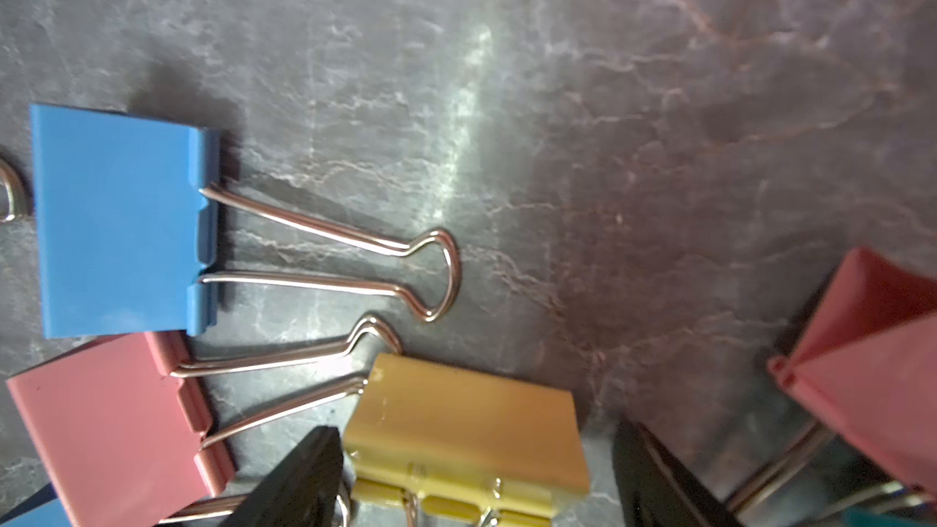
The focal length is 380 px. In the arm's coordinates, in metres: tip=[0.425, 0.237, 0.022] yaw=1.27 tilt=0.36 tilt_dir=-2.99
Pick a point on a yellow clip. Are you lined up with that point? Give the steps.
Yellow clip: at (466, 423)
Where the gripper would land: (474, 451)
Error right in the picture ≈ -0.001 m
Error up in the picture ≈ 0.013 m
Picture right, in the arm's axes = (cos(yaw), sin(yaw)) = (cos(1.27), sin(1.27)) = (0.296, 0.955)
Picture up, in the arm's axes = (-sin(yaw), cos(yaw)) = (-0.955, 0.296)
Move = error right × picture right + error up × picture up = -0.001 × (0.296, 0.955) + 0.013 × (-0.955, 0.296) = (-0.013, 0.003) m
Goal = tip + move = (0.425, 0.237) + (-0.013, 0.003) = (0.412, 0.240) m
Distance to move = √((-0.013)² + 0.003²) = 0.013 m
Lined up (within 0.02 m)? 0.013 < 0.02, so yes
